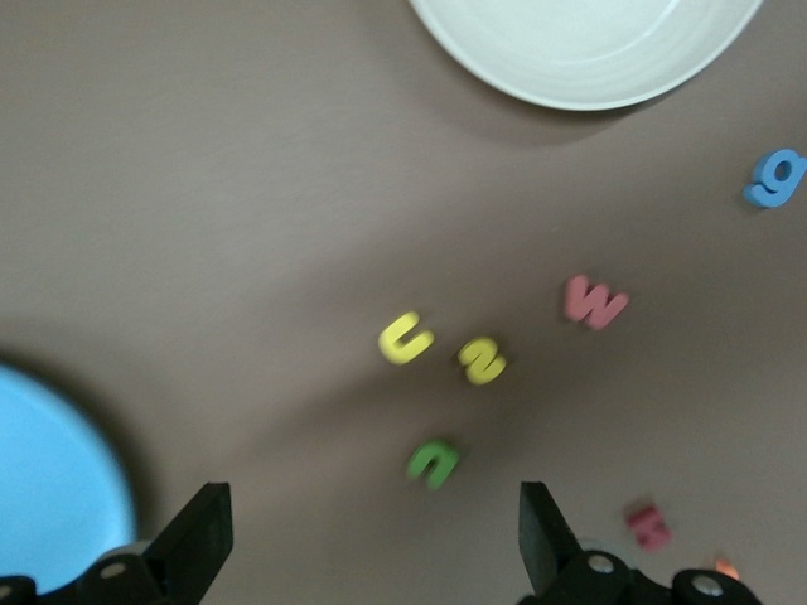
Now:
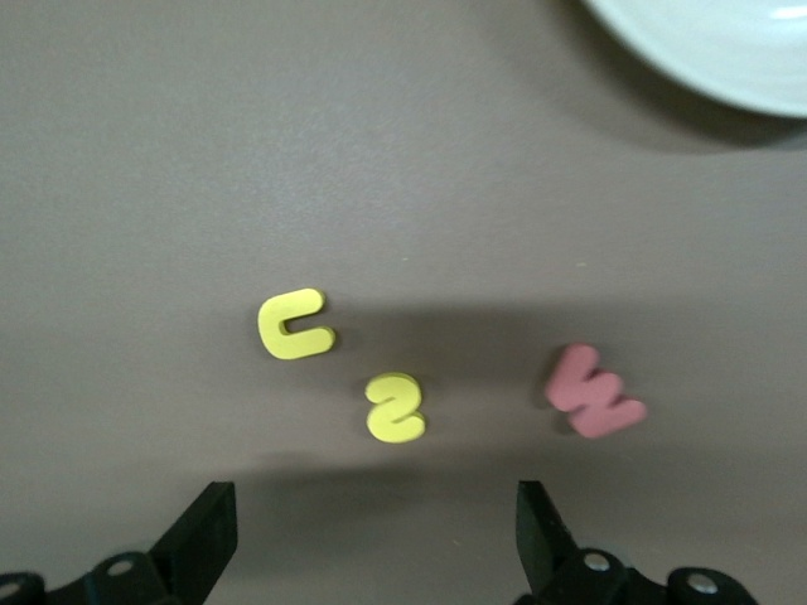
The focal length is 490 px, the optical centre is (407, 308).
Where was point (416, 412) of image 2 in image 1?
[497, 356]
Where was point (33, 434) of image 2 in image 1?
[277, 471]
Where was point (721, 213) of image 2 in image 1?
[625, 161]
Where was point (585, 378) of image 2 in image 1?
[585, 294]
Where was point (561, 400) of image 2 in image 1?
[576, 313]
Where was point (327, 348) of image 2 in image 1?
[430, 343]
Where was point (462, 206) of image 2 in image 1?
[471, 226]
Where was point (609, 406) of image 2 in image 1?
[606, 304]
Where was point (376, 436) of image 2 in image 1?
[476, 383]
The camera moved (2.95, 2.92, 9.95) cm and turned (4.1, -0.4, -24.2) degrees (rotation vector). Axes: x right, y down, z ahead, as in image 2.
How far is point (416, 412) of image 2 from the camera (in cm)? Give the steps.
Same point in image 1: (497, 356)
Lens distortion: small
With the camera's turn undone = (497, 356) rotated by (-4.1, 0.4, 24.2) degrees = (466, 425)
Disparity in x = 466 - 416 = 50 px
Pixels from centre = 466 - 407 = 59 px
Depth = (focal length * move right - pixels from centre * move ahead) / disparity = (490 * 2.95 - 59 * 9.95) / 50 = (1445.5 - 587.05) / 50 = 858.45 / 50 = 17.2 cm
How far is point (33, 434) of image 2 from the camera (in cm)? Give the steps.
Same point in image 1: (277, 471)
Lens distortion: small
With the camera's turn undone = (277, 471) rotated by (-4.1, 0.4, 24.2) degrees = (214, 440)
Disparity in x = 214 - 33 = 181 px
Pixels from centre = 214 - 407 = -193 px
Depth = (focal length * move right - pixels from centre * move ahead) / disparity = (490 * 2.95 - (-193) * 9.95) / 181 = (1445.5 - (-1920.35)) / 181 = 3365.85 / 181 = 18.6 cm
